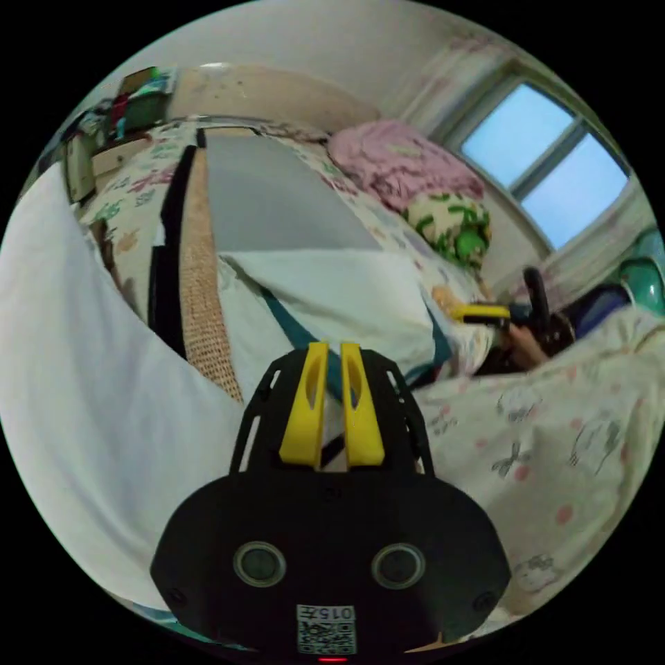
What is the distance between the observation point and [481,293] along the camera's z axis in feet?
4.09

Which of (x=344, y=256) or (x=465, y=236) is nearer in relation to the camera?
(x=344, y=256)

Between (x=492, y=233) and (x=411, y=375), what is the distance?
73.63 inches

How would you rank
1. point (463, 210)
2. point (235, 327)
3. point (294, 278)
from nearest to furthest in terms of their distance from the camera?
1. point (235, 327)
2. point (294, 278)
3. point (463, 210)

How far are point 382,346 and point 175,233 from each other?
2.075ft

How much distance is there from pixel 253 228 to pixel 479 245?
5.571 ft

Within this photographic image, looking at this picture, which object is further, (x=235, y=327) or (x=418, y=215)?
(x=418, y=215)

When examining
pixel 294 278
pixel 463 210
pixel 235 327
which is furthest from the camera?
pixel 463 210

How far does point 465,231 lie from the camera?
1.13 meters

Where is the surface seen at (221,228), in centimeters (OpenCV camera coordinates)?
(-31.5, -30.4, 43.5)

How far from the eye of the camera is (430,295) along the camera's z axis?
0.77m

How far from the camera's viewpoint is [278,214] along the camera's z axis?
0.55 meters

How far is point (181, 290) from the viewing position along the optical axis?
330mm

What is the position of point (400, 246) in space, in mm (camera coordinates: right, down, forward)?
(310, -435, 837)

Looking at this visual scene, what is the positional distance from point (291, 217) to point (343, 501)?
0.71 meters

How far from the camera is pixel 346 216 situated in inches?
28.85

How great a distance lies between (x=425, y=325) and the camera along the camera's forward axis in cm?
61.6

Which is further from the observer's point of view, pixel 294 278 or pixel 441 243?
pixel 441 243

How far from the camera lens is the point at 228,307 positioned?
13.69 inches

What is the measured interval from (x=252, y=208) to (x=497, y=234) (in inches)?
79.39

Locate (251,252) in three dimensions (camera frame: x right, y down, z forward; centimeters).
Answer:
(-21.1, -21.8, 44.0)

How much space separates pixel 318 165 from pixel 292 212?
84.9cm

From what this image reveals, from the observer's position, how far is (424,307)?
66.4cm
